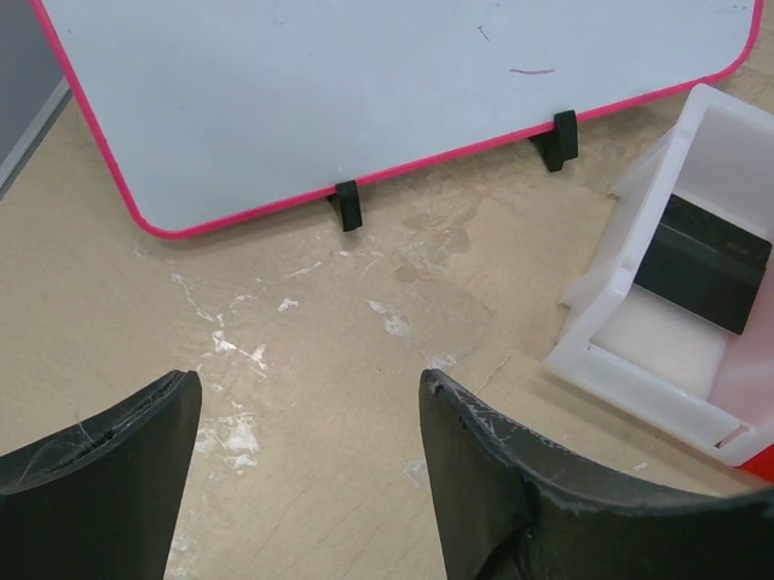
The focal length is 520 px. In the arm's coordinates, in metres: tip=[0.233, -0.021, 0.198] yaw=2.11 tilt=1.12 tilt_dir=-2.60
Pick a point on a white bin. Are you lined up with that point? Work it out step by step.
White bin: pixel (727, 389)
Where the gripper would land, going straight down: (318, 418)
Error right in the picture ~ 0.248 m
Error up in the picture ~ 0.016 m
Picture right, in the arm's axes = (cos(yaw), sin(yaw)) = (cos(2.11), sin(2.11)) = (-0.513, 0.858)
Picture up, in the arm's axes = (-sin(yaw), cos(yaw)) = (-0.858, -0.513)
Move = error right * picture right + error up * picture up = 0.248 * (-0.513, 0.858) + 0.016 * (-0.858, -0.513) = (-0.141, 0.205) m
Goal = tip + move = (0.233, -0.021) + (-0.141, 0.205) = (0.092, 0.184) m
Distance to move = sqrt((-0.141)**2 + 0.205**2) = 0.249 m
Lined up (within 0.02 m)? 0.249 >= 0.02, so no
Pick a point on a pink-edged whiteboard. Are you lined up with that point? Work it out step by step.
Pink-edged whiteboard: pixel (256, 102)
Where the gripper would land, going straight down: (318, 418)
Error right in the picture ~ -0.037 m
Error up in the picture ~ 0.175 m
Picture right, in the arm's axes = (cos(yaw), sin(yaw)) = (cos(2.11), sin(2.11)) = (-0.513, 0.858)
Picture up, in the arm's axes = (-sin(yaw), cos(yaw)) = (-0.858, -0.513)
Move = error right * picture right + error up * picture up = -0.037 * (-0.513, 0.858) + 0.175 * (-0.858, -0.513) = (-0.131, -0.122) m
Goal = tip + move = (0.233, -0.021) + (-0.131, -0.122) = (0.102, -0.143) m
Distance to move = sqrt((-0.131)**2 + (-0.122)**2) = 0.179 m
Lined up (within 0.02 m)? 0.179 >= 0.02, so no
